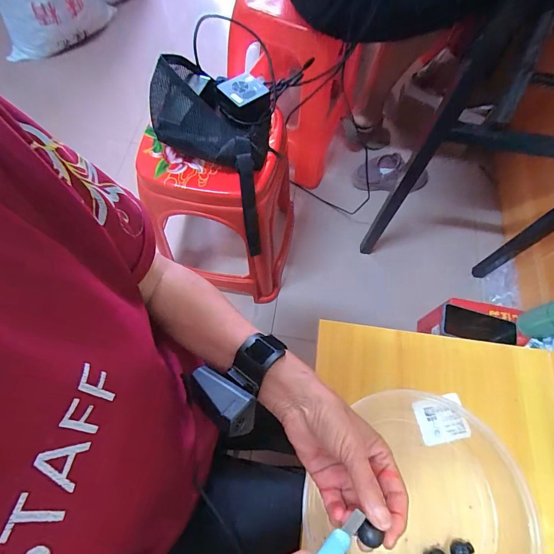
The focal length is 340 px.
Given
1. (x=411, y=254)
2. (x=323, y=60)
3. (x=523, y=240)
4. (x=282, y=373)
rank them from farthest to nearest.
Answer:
(x=411, y=254), (x=523, y=240), (x=323, y=60), (x=282, y=373)

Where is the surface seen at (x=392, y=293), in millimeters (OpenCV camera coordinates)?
(370, 52, 1092)

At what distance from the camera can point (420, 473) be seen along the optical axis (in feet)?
1.270

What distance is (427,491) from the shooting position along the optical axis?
0.381 m

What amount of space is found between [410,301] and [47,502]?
104.0 centimetres

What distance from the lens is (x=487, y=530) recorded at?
1.183 feet

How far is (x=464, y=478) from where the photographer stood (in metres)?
0.382

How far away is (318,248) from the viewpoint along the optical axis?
46.67 inches

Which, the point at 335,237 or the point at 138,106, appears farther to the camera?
the point at 138,106

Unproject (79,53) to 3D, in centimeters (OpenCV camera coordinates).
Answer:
(-71.8, -81.3, 123.9)

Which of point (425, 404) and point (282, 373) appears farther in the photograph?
point (425, 404)

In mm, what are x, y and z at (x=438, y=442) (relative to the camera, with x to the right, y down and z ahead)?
(188, 193, 398)

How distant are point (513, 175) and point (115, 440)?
1.189 metres

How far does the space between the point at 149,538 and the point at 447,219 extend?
1210 millimetres

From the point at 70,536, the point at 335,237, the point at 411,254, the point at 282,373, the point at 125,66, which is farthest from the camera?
the point at 125,66

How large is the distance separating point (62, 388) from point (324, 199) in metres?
1.109

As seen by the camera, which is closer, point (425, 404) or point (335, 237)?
point (425, 404)

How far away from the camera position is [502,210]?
108.6 cm

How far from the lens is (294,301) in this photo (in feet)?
3.875

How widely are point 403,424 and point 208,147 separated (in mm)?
547

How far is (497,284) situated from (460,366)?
0.740 meters

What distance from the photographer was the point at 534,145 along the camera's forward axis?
623mm

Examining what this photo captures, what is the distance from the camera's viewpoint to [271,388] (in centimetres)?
30.2
